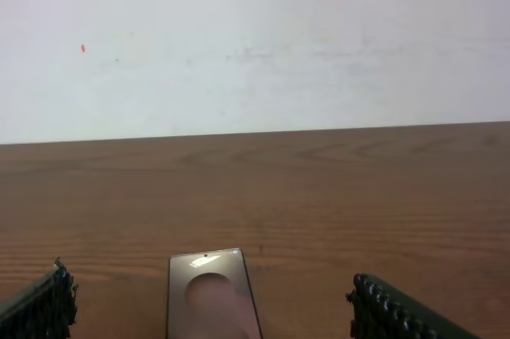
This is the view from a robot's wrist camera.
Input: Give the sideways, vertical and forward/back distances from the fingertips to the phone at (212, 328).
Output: 0.6 cm left, 16.1 cm down, 11.5 cm forward.
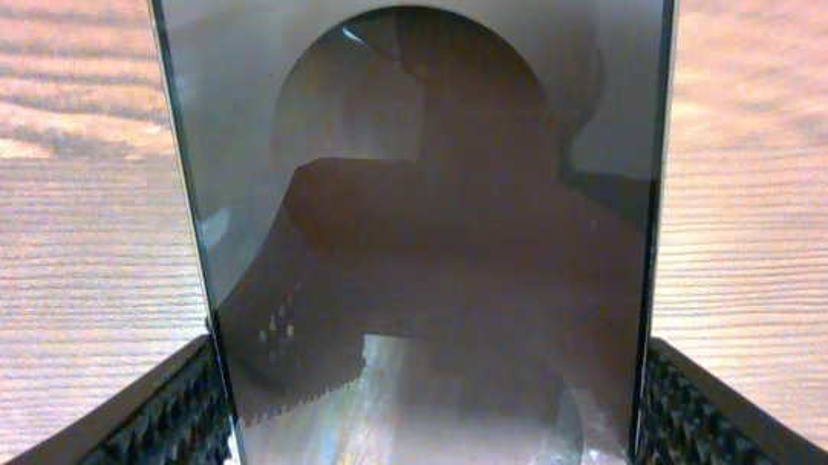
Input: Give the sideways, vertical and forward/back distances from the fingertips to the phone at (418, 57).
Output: 0.3 cm left, 5.7 cm up, 0.5 cm forward.
